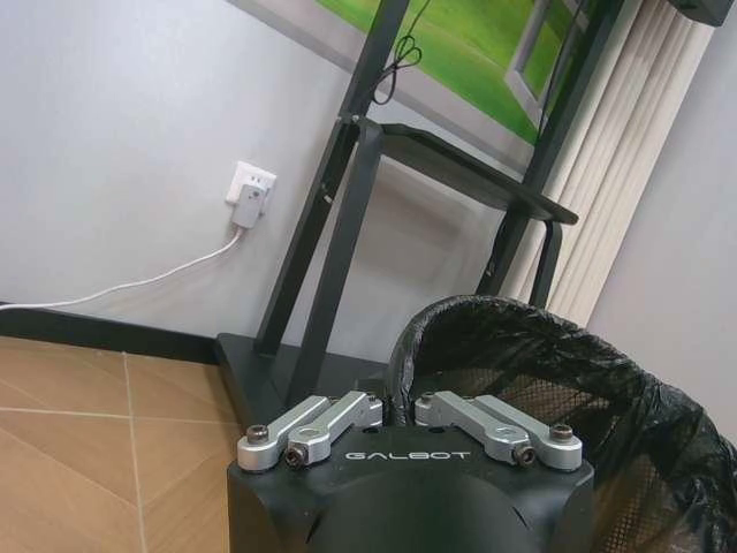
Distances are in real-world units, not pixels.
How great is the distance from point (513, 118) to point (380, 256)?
514 millimetres

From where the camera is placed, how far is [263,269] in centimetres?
98.8

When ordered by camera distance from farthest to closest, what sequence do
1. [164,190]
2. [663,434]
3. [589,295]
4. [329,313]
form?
[589,295] > [164,190] > [329,313] > [663,434]

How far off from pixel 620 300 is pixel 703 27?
30.82 inches

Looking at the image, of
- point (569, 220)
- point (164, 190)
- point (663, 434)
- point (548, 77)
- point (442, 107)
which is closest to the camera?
point (663, 434)

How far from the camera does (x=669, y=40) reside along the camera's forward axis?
1193 millimetres

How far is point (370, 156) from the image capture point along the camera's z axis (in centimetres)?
75.7

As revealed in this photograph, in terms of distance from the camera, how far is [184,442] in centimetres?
70.0

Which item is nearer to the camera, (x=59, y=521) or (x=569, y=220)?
(x=59, y=521)

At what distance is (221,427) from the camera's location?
0.777 m

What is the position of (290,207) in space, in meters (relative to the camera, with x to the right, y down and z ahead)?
(-0.171, -0.161, 0.976)

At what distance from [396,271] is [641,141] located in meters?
0.787

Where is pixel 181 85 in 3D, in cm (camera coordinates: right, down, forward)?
(-33.9, -35.4, 80.8)

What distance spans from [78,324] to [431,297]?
2.688 ft

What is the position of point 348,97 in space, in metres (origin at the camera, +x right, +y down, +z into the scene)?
(-0.041, -0.348, 0.848)

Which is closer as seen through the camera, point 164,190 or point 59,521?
point 59,521

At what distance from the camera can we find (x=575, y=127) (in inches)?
45.31

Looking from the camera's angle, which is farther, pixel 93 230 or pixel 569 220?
pixel 569 220

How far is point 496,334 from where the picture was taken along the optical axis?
282 millimetres

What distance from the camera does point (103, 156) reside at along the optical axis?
0.783 meters

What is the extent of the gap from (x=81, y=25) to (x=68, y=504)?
70.0 centimetres

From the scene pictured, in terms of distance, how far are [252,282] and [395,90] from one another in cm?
53.2

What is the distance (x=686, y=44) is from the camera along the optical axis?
122.7 centimetres
